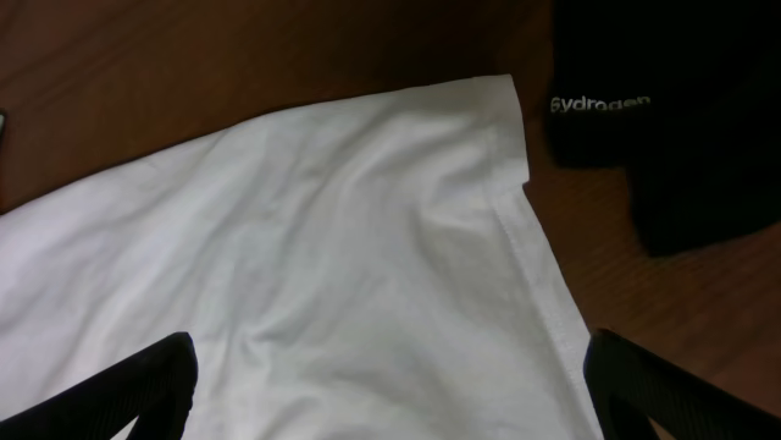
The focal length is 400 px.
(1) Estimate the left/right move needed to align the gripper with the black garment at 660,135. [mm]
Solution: About 140 millimeters to the right.
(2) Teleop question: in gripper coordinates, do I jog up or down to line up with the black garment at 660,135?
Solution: It's up in the gripper's frame.
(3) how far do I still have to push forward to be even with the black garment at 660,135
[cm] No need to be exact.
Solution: Something like 13 centimeters.
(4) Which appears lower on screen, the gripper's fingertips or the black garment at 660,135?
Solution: The gripper's fingertips are lower in the image.
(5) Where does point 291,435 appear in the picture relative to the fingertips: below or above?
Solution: Point 291,435 appears below the fingertips in the picture.
